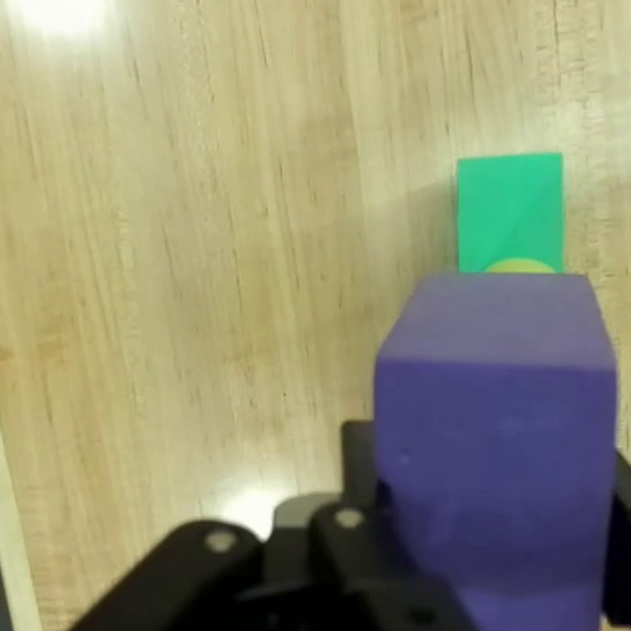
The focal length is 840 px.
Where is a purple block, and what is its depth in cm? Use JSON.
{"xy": [497, 365], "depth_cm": 13.3}
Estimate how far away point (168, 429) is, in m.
0.433
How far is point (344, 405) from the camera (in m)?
0.408
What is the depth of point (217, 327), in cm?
41.5
